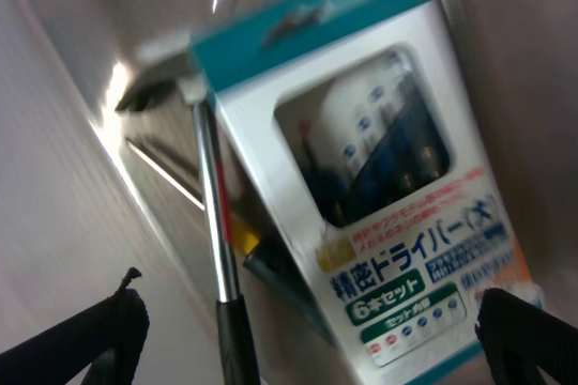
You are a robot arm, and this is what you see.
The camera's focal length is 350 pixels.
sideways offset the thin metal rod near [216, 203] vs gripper 3.8 cm left
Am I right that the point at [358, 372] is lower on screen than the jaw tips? yes
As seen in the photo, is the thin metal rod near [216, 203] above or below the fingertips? above
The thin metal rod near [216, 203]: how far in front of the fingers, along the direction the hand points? around 5.6 cm
